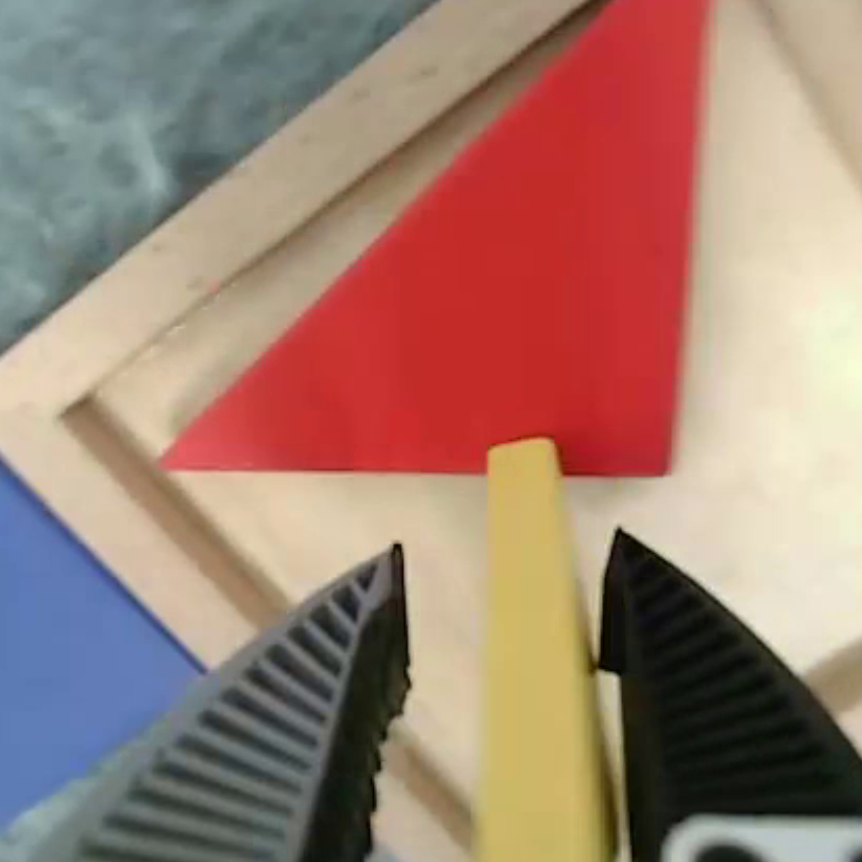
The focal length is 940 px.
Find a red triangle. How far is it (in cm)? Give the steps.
Location: (522, 300)
Edge pixels: (426, 191), (673, 438)
Apparent size = sqrt((673 - 426)^2 + (438 - 191)^2) = 349 px
True size ≈ 4.5 cm
Depth = focal length * true size / apparent size = 940 * 4.5 / 349 = 12.1 cm
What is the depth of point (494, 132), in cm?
11.4
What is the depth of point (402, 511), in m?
0.129
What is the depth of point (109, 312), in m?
0.118
